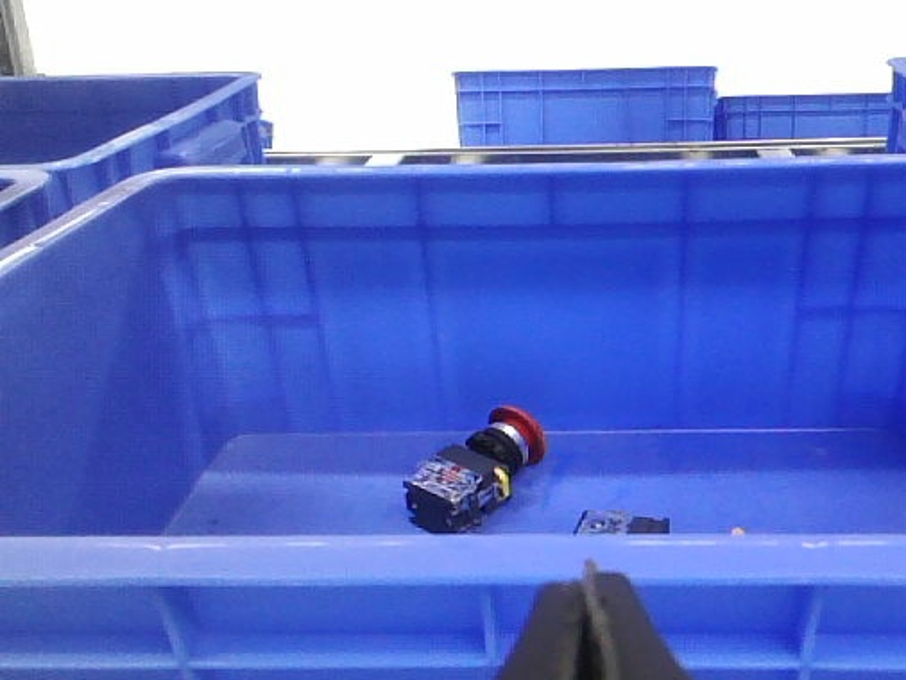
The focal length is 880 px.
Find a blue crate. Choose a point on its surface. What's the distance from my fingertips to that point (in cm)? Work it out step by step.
Where the fingertips would meet: pixel (590, 645), depth: about 11.7 cm
Blue crate: pixel (563, 106), depth: about 146.4 cm
Forward = object depth - fingertip depth = 146.4 - 11.7 = 134.7 cm
Right of the fingertips: about -1.0 cm
Down from the fingertips: about -52.4 cm
Total distance = sqrt(forward^2 + right^2 + down^2) = sqrt(134.7^2 + (-1.0)^2 + (-52.4)^2) = 144.5 cm
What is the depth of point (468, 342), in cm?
50.0
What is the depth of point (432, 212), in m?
0.463
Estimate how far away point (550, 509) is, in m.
0.465
